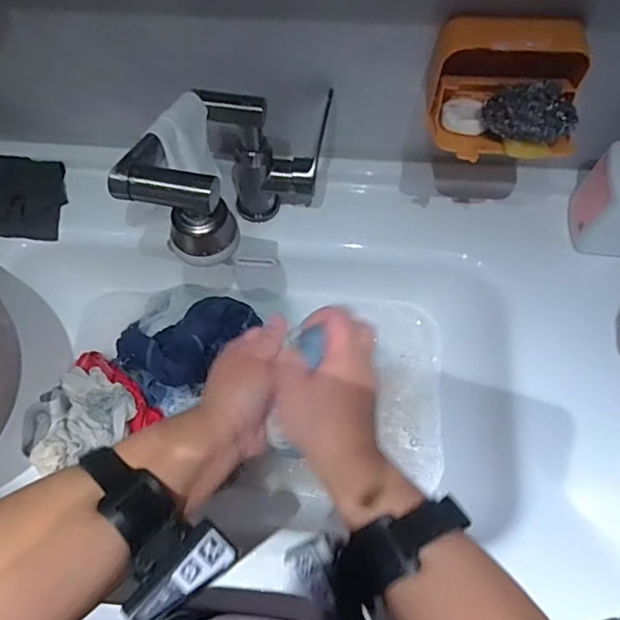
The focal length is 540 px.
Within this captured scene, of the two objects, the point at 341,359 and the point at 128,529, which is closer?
the point at 128,529

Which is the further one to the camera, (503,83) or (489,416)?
(489,416)

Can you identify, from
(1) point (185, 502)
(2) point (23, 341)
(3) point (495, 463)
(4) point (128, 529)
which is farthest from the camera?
(2) point (23, 341)

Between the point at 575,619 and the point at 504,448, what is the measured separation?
6.33 inches

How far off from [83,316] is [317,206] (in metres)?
0.331

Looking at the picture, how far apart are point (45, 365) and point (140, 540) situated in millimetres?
403

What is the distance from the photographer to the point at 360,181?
26.15 inches

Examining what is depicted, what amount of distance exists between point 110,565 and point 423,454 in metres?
0.406

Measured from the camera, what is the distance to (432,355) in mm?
664

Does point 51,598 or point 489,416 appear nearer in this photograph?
point 51,598

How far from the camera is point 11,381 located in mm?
603

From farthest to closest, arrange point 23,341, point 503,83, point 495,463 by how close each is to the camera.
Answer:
point 23,341
point 495,463
point 503,83

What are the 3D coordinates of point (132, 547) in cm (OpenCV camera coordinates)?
(-10.5, 14.0, 30.5)

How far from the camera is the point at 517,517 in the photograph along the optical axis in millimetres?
526

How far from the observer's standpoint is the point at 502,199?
661 millimetres

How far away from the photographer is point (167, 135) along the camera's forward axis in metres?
0.449

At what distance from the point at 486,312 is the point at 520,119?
24.0 centimetres

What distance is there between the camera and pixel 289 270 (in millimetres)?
684

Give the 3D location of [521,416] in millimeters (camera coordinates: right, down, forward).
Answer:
(216, 111, 561)

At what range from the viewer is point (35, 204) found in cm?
63.2

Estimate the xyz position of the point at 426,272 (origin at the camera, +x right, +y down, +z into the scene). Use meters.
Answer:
(0.141, -0.044, 0.672)

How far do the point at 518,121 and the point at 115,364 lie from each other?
0.490 meters

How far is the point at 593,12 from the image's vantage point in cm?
50.3
